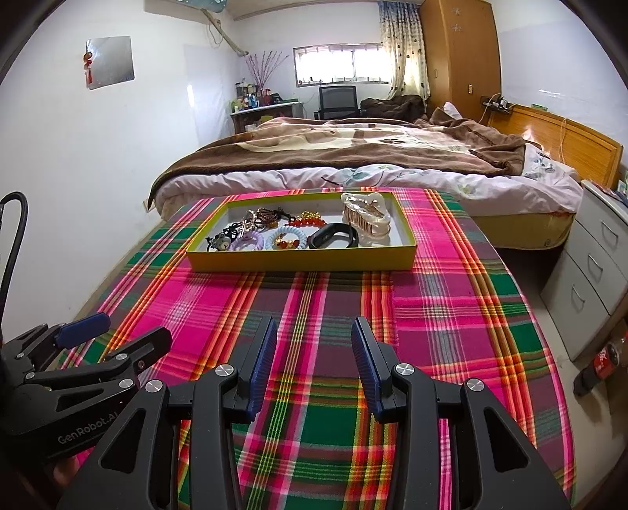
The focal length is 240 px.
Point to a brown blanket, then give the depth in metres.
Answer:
[353, 145], 0.968 metres

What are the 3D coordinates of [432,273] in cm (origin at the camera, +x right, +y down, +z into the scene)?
(13.7, 1.2, 25.2)

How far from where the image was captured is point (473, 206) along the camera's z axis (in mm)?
623

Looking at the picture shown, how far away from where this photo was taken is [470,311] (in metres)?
0.202

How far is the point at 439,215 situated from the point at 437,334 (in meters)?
0.234

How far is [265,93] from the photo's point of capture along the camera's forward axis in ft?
7.553

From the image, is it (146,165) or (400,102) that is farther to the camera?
(400,102)

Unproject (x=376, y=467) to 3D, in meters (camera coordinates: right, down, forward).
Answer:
(0.042, 0.134, 0.113)

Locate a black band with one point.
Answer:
[334, 237]

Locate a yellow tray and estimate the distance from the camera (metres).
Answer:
(302, 262), 0.265 metres

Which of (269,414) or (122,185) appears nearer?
(269,414)

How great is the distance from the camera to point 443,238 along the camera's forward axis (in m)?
0.303

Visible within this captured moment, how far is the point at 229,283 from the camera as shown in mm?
275

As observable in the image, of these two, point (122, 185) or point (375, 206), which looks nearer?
point (375, 206)

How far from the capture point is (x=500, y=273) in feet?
0.771

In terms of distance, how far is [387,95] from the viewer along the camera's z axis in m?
2.160

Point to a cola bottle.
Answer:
[601, 361]

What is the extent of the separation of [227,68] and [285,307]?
2967mm

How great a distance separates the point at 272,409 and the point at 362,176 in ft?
2.176

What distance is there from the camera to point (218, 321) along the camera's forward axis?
22.8cm

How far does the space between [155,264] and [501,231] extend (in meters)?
0.978
